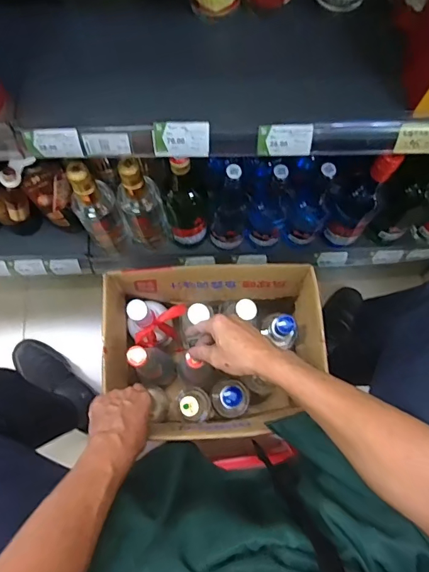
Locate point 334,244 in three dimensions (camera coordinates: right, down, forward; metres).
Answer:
(0.238, -0.083, 0.865)

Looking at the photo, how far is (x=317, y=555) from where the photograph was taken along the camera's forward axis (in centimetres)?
39.3

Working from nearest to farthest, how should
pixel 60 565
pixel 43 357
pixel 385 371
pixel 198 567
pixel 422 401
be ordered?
pixel 60 565 < pixel 198 567 < pixel 422 401 < pixel 385 371 < pixel 43 357

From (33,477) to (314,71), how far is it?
0.65m

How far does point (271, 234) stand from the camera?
79.9cm

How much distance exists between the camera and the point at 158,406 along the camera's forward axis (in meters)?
0.83

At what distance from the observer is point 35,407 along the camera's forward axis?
0.66 meters

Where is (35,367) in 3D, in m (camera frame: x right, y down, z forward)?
(-0.372, 0.169, 0.907)

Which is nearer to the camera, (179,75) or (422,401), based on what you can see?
(422,401)

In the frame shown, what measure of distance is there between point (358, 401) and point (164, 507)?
0.25m

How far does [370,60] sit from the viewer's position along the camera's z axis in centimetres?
58.6

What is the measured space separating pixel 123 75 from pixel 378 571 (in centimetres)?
70.0

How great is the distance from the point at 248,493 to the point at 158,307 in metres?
0.36

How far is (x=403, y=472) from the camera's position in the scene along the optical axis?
0.41 meters

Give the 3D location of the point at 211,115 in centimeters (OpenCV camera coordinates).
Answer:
(-0.4, -26.7, 68.4)

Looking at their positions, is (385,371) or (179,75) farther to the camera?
(179,75)

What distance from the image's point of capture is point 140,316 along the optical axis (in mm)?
709

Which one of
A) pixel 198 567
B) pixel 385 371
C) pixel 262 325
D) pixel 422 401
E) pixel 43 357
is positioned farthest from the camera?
pixel 43 357

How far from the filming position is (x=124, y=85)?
2.179 feet

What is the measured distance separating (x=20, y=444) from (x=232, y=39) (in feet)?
2.03

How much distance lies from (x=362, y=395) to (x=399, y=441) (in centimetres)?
6.4

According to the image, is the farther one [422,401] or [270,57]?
[270,57]

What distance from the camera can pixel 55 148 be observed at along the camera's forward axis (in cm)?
57.1
